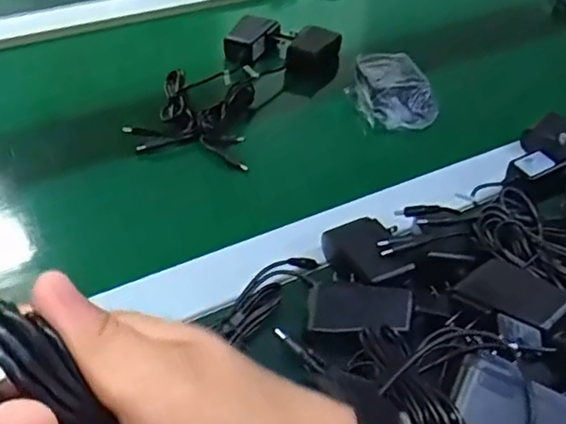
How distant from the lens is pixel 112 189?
81.3 centimetres

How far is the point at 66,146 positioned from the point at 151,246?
164 mm

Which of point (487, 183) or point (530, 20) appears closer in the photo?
point (487, 183)

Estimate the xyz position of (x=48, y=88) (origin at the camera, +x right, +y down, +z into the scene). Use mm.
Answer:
(-287, -150, 790)

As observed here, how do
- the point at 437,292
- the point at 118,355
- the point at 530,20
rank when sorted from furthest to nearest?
the point at 530,20, the point at 437,292, the point at 118,355

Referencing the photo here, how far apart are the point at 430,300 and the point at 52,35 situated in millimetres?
564

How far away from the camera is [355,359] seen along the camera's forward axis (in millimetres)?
417

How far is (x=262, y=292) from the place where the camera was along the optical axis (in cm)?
45.1

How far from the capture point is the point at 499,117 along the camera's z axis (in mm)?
1204

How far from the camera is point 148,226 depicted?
2.657 ft

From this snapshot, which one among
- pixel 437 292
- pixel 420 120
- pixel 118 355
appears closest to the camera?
pixel 118 355

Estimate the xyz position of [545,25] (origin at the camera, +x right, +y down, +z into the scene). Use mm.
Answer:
(395, -279, 977)

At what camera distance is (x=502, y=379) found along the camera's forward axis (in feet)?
1.149

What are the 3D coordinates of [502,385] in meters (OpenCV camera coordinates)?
(0.120, 0.095, 0.348)

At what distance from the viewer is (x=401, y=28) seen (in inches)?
47.35

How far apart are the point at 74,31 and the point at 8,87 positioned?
0.106 m

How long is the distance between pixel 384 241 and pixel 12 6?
2.062 ft

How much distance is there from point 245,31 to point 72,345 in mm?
608

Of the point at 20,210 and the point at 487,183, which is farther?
the point at 20,210

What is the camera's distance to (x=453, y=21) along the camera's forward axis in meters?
1.122

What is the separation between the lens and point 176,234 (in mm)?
802

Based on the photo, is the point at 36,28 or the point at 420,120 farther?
the point at 36,28
